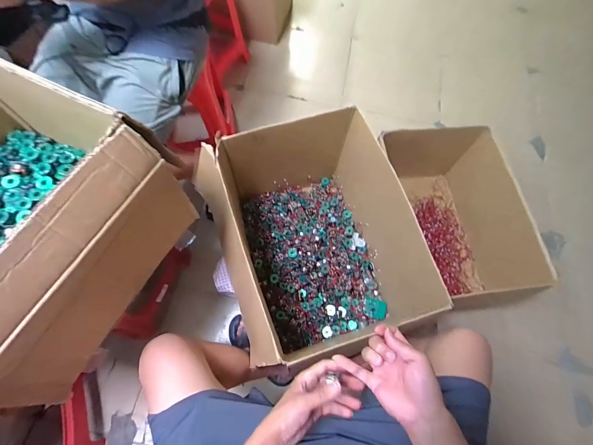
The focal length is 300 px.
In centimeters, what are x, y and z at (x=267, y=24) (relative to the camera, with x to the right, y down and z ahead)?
(-14.3, -98.9, 150.3)

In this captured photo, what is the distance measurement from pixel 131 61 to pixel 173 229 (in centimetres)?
49.3

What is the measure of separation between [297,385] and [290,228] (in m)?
0.725

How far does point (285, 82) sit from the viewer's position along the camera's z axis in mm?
1663

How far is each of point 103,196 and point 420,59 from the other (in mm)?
1753

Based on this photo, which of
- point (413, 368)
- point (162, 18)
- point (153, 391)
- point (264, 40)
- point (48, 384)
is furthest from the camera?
point (264, 40)

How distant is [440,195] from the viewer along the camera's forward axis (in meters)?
1.352

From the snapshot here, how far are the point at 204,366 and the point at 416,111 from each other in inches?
64.22

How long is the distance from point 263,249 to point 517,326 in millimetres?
985

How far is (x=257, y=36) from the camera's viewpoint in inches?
61.06

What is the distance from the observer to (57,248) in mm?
437

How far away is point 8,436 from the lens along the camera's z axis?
95.4 cm

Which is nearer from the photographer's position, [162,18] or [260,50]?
[162,18]

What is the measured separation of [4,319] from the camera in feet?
1.328

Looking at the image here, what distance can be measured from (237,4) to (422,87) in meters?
1.036

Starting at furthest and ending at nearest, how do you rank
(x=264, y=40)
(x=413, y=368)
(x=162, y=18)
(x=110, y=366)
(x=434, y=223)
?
1. (x=264, y=40)
2. (x=434, y=223)
3. (x=110, y=366)
4. (x=162, y=18)
5. (x=413, y=368)

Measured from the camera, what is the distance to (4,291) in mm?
398

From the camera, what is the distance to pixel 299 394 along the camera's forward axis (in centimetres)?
44.4

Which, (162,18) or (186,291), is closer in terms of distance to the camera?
(162,18)

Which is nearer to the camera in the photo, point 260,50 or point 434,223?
point 434,223

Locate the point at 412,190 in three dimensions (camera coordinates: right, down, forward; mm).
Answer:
(521, -145, 1351)

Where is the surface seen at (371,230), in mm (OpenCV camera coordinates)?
(275, 28, 1107)

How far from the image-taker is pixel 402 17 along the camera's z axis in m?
2.074
